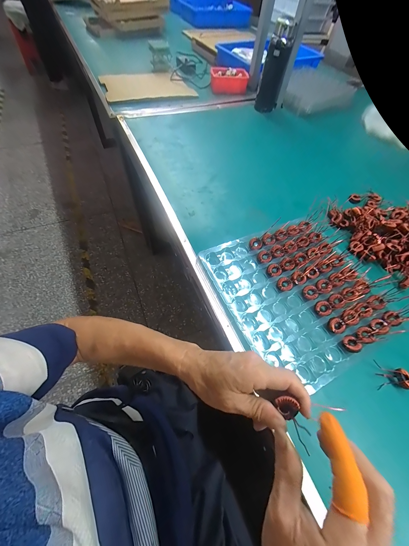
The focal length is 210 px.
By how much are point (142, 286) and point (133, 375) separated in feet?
2.486

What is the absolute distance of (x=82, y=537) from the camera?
174 millimetres

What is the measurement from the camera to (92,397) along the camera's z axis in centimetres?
39.4

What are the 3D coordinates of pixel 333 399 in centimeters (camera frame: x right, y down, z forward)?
(18.8, 18.5, 30.0)

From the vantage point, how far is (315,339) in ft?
1.150

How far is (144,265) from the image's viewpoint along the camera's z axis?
1.226 meters

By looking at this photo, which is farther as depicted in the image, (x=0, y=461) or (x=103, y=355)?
(x=103, y=355)

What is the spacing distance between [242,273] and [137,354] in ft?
0.744

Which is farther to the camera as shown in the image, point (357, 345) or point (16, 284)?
point (16, 284)

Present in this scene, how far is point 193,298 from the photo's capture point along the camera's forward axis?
114.1cm

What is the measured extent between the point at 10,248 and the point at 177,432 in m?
1.377

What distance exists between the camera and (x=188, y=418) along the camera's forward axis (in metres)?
0.364

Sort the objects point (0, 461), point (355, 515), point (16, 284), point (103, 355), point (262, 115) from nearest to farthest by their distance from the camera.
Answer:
point (355, 515), point (0, 461), point (103, 355), point (262, 115), point (16, 284)

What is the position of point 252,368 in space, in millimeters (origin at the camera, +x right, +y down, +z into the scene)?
(49, 97, 210)

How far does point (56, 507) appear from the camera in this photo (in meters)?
0.170

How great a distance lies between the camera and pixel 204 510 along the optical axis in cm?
29.9

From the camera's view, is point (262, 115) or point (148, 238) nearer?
point (262, 115)

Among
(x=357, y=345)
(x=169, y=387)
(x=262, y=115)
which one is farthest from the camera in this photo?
(x=262, y=115)

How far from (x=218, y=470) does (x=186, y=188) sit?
579mm

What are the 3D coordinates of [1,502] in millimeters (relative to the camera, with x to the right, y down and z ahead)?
(-143, 162, 146)

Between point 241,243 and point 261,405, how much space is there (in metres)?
0.297

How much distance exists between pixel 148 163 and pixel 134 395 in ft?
1.894

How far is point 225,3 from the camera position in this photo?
174.1cm
